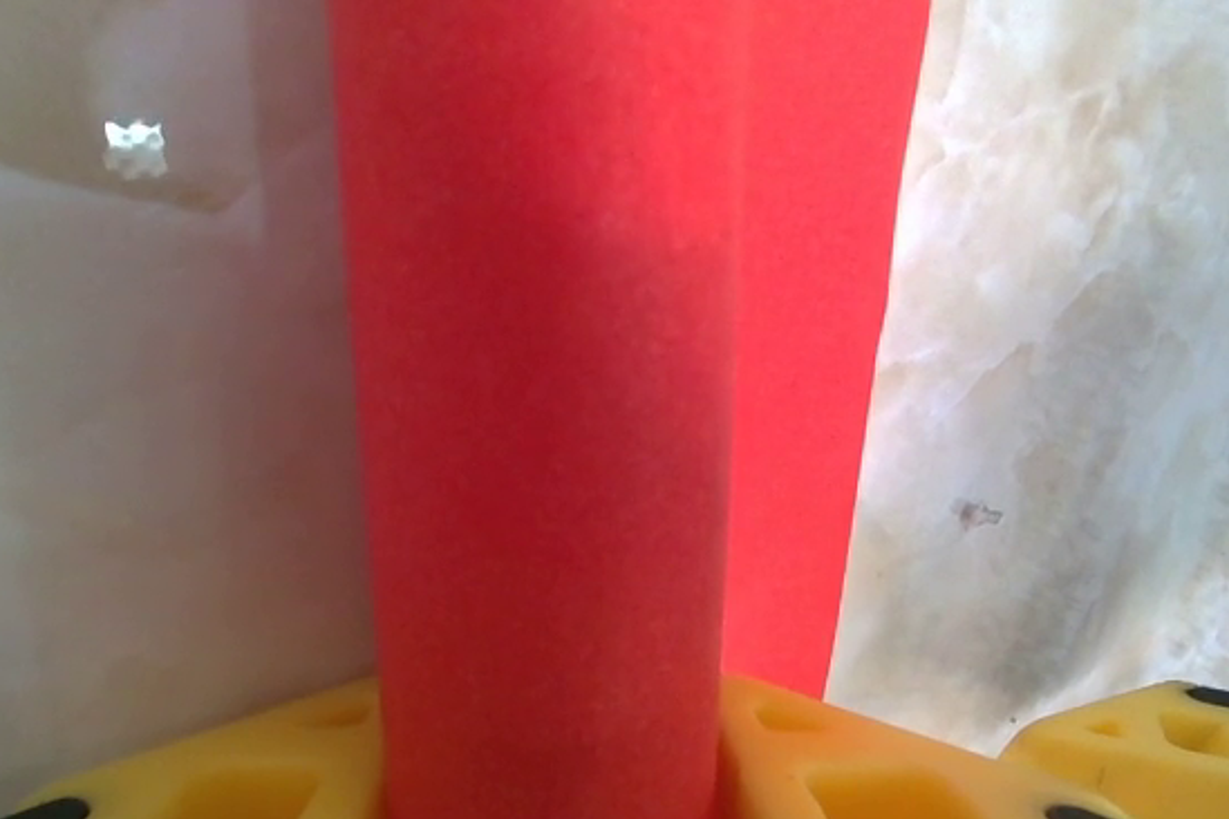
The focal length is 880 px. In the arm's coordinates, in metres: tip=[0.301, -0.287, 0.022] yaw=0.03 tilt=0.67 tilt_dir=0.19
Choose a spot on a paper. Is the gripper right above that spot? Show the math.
Paper: pixel (529, 296)
Going straight down, the gripper lands at: (518, 673)
Gap right in the picture ≈ -0.015 m
Gap up in the picture ≈ 0.050 m
Picture right, in the arm's axes = (cos(yaw), sin(yaw)) = (cos(0.03), sin(0.03)) = (1.000, 0.030)
Picture up, in the arm's axes = (-sin(yaw), cos(yaw)) = (-0.030, 1.000)
Move = gap right * picture right + gap up * picture up = -0.015 * (1.000, 0.030) + 0.050 * (-0.030, 1.000) = (-0.017, 0.050) m
Target = tip + move = (0.301, -0.287) + (-0.017, 0.050) = (0.284, -0.237) m
Length of the move = sqrt((-0.017)^2 + 0.050^2) = 0.053 m
Lined up (within 0.02 m)? 0.053 >= 0.02, so no
